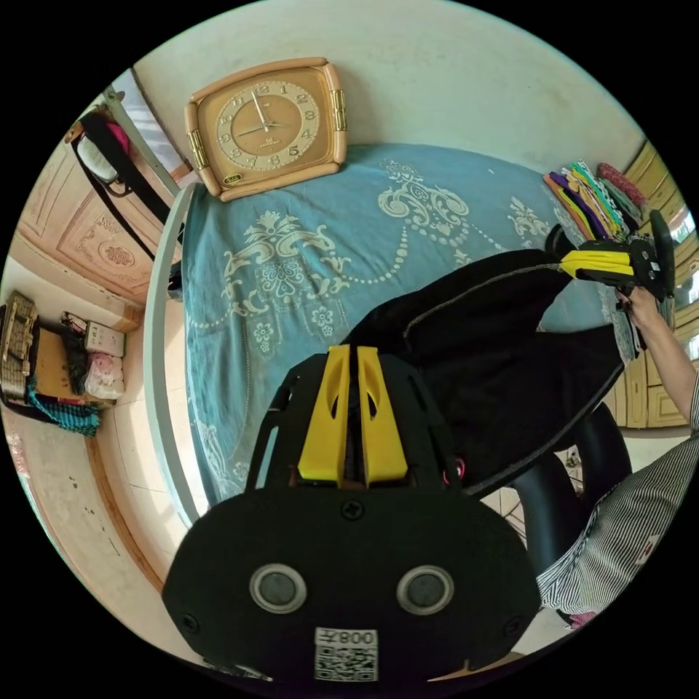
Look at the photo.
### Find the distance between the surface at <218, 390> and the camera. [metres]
0.274

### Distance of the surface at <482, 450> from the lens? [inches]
10.4

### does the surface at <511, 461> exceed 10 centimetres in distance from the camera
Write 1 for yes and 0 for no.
1

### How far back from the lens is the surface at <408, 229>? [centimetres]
32.8

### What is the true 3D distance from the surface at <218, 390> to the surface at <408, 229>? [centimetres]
42.3

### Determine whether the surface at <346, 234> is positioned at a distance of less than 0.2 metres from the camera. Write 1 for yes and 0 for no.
0

